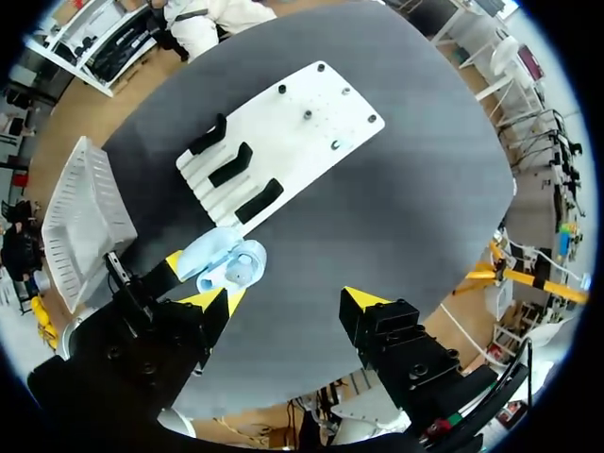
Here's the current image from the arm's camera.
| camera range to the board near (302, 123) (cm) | 26.5 |
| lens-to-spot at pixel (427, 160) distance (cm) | 27.5 |
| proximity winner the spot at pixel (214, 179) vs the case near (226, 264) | case near (226, 264) |
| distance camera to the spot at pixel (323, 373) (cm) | 28.8 |
